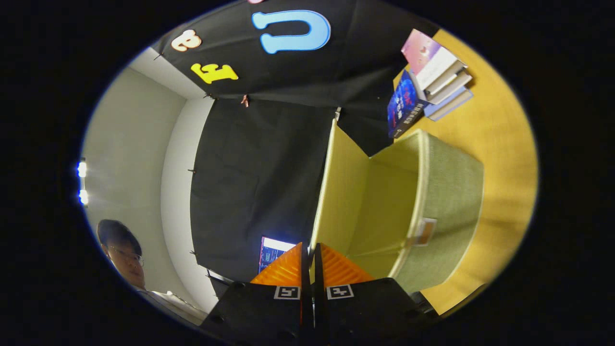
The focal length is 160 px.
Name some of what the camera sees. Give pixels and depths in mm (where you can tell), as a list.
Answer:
- green storage box (446,202): 132 mm
- yellow table (504,143)

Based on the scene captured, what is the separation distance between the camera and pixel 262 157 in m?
1.084

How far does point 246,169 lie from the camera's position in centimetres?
110.6

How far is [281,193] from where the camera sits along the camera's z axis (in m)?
1.064

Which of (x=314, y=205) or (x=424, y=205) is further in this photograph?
(x=314, y=205)

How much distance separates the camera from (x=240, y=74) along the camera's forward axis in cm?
75.5

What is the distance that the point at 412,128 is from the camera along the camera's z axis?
0.408m

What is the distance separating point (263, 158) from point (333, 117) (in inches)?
23.36

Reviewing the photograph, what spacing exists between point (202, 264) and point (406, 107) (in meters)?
2.045

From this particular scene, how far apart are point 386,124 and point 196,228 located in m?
1.856

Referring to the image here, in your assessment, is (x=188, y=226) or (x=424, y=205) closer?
(x=424, y=205)

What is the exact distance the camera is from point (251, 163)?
110.3 cm

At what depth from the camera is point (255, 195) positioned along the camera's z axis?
1077 millimetres

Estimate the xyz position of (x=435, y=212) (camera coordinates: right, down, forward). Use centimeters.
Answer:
(13.3, 4.2, 12.9)

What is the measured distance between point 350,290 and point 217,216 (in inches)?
53.25

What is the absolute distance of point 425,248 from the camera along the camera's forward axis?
12.8 centimetres

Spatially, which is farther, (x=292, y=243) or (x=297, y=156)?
(x=297, y=156)

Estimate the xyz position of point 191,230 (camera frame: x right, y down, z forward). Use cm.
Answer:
(-117.8, 57.7, 112.5)
